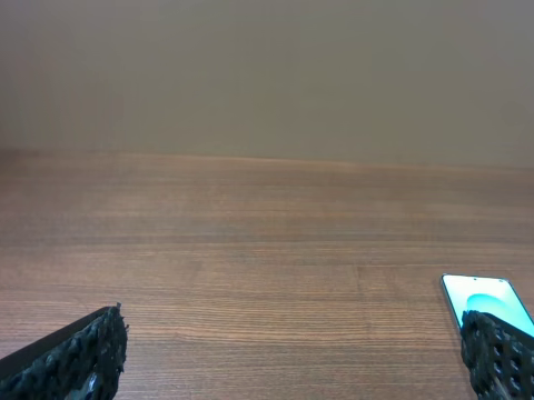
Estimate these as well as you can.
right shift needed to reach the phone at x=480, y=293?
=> yes
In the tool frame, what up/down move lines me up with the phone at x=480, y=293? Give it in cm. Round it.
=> 16 down
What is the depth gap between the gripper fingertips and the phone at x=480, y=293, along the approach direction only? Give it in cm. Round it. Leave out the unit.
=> 20
